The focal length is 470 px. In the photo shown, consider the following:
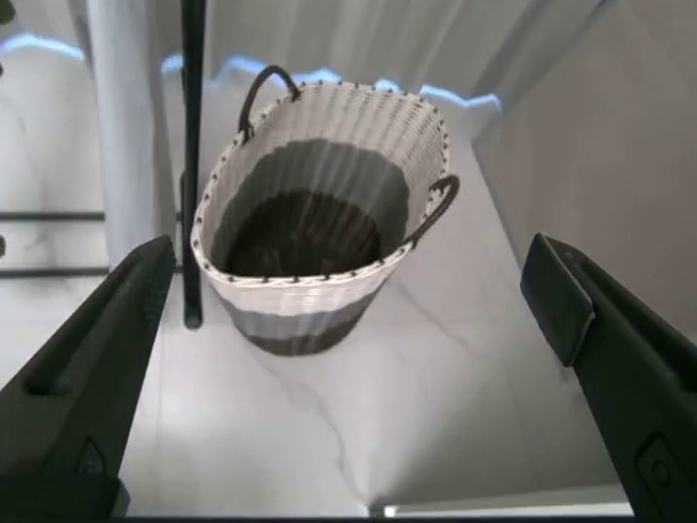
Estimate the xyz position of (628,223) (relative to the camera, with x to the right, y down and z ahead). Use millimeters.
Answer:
(659, -91, 1148)

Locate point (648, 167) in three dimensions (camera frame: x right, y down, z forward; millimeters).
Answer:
(680, -213, 1106)

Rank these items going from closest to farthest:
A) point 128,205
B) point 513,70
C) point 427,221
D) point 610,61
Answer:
point 128,205, point 427,221, point 610,61, point 513,70

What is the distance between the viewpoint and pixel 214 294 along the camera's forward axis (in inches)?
42.13

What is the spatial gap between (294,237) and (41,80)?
2.714 feet

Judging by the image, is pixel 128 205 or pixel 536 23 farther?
pixel 536 23

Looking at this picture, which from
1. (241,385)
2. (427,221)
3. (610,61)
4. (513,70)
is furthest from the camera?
(513,70)

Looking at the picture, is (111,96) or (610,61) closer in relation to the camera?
(111,96)

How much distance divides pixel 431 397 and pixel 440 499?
22.0 centimetres

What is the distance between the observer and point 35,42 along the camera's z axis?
4.104 feet

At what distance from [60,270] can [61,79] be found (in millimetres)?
609

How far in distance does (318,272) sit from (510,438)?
611 mm

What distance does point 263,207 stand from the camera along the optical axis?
1040mm

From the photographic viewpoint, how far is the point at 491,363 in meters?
1.24

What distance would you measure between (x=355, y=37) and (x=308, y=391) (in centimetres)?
101.2

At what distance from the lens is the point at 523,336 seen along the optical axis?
51.86 inches

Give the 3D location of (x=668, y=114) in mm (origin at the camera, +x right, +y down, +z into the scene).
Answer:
(702, -324, 1069)

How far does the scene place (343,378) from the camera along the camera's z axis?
1.08 meters

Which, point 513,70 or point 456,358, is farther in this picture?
point 513,70

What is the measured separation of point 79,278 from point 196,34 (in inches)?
25.39

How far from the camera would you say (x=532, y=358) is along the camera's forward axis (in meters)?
1.29

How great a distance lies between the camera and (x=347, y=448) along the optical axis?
100.9cm

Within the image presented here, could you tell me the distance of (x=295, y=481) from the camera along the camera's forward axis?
3.093 feet
